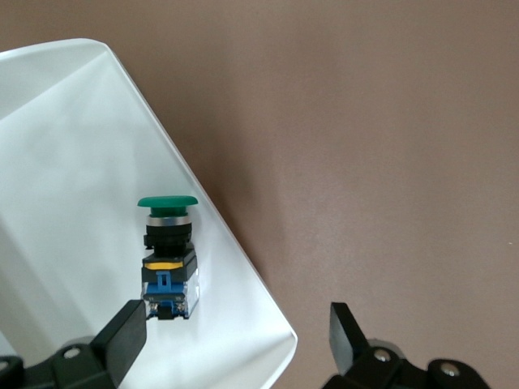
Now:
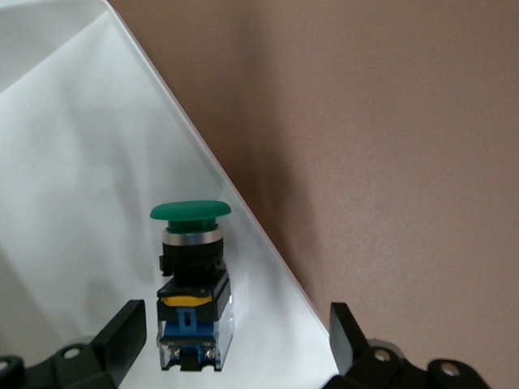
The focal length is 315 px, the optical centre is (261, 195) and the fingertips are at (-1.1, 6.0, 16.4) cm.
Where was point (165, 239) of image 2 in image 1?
[148, 222]
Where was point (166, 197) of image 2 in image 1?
[148, 193]
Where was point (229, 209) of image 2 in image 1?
[196, 201]
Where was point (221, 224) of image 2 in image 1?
[191, 213]
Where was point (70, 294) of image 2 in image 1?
[69, 272]
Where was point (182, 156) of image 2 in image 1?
[162, 162]
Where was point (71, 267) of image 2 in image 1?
[67, 249]
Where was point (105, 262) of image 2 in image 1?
[95, 245]
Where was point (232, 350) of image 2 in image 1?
[197, 309]
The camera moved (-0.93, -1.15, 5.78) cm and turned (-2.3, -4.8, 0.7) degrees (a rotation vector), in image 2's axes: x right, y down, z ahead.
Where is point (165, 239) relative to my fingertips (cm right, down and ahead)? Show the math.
In image 1: (148, 222)
Lens distortion: small
With the camera's turn undone = (148, 222) rotated by (2.3, 4.8, -0.7) degrees = (177, 210)
Parallax in y = 210 − 239 = -29 px
Pixels from centre = 210 − 195 = 15 px
Depth = (focal length × move down − pixels from centre × move ahead) / parallax = (315 × (-1.15) − 15 × 5.78) / (-29) = (-362.25 − 86.7) / (-29) = -448.95 / (-29) = 15.5 cm
Right of the camera = (x − centre x) × depth / focal length = (165 − 261) × 15.5 / 315 = -4.7 cm
Down from the camera = (y − centre y) × depth / focal length = (239 − 195) × 15.5 / 315 = 2.2 cm
From the fingertips = (right, down, depth) − fingertips = (-4.7, 2.2, 15.5) − (-1.1, 6.0, 16.4) = (-3.6, -3.8, -0.9) cm
Between the fingers? no
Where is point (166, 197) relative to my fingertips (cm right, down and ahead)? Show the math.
In image 1: (148, 193)
Lens distortion: small
With the camera's turn undone = (148, 193) rotated by (2.3, 4.8, -0.7) degrees = (177, 182)
Parallax in y = 182 − 197 = -15 px
Pixels from centre = 182 − 195 = -13 px
Depth = (focal length × move down − pixels from centre × move ahead) / parallax = (315 × (-1.15) − (-13) × 5.78) / (-15) = (-362.25 − (-75.14)) / (-15) = -287.11 / (-15) = 19.1 cm
Right of the camera = (x − centre x) × depth / focal length = (166 − 261) × 19.1 / 315 = -5.8 cm
Down from the camera = (y − centre y) × depth / focal length = (197 − 195) × 19.1 / 315 = 0.1 cm
From the fingertips = (right, down, depth) − fingertips = (-5.8, 0.1, 19.1) − (-1.1, 6.0, 16.4) = (-4.7, -5.9, 2.7) cm
Between the fingers? no
